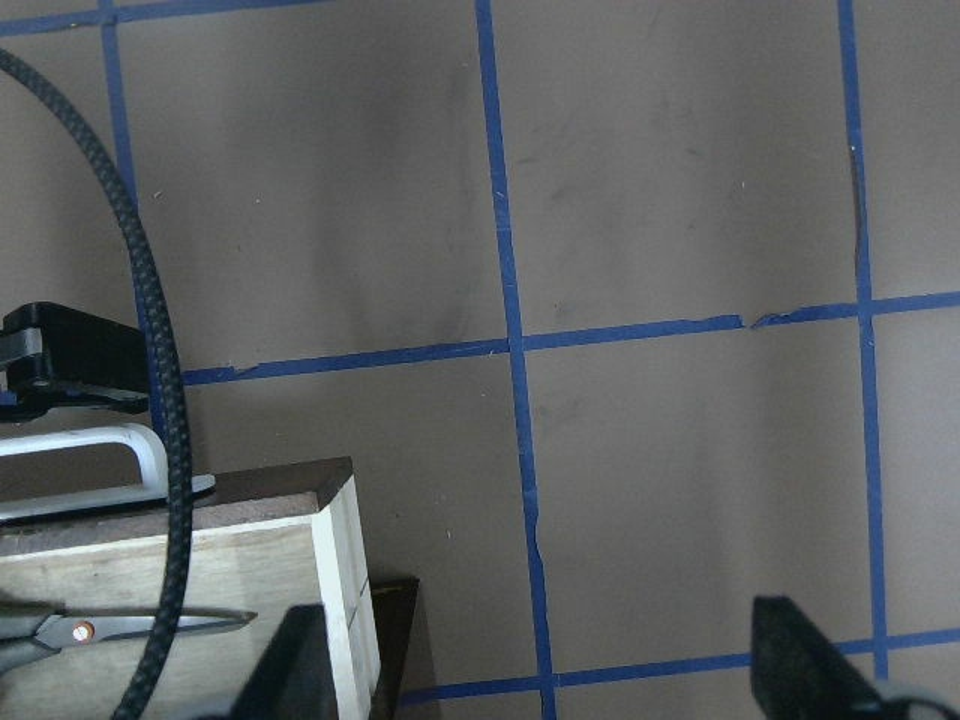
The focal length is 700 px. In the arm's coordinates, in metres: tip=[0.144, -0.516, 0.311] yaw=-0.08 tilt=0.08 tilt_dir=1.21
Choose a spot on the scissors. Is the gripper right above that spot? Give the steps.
Scissors: at (35, 630)
Where the gripper would land: (495, 436)
Gap right in the image ≈ -0.241 m
Gap up in the image ≈ -0.077 m
Image right, in the arm's axes = (cos(yaw), sin(yaw)) = (cos(-0.08), sin(-0.08)) = (0.997, -0.080)
Image up, in the arm's axes = (-sin(yaw), cos(yaw)) = (0.080, 0.997)
Move = gap right · image right + gap up · image up = -0.241 · (0.997, -0.080) + (-0.077) · (0.080, 0.997) = (-0.246, -0.057) m
Goal = tip + move = (0.144, -0.516) + (-0.246, -0.057) = (-0.102, -0.573) m
Length of the move = √((-0.246)² + (-0.057)²) = 0.253 m
Lined up (within 0.02 m)? 0.253 ≥ 0.02, so no
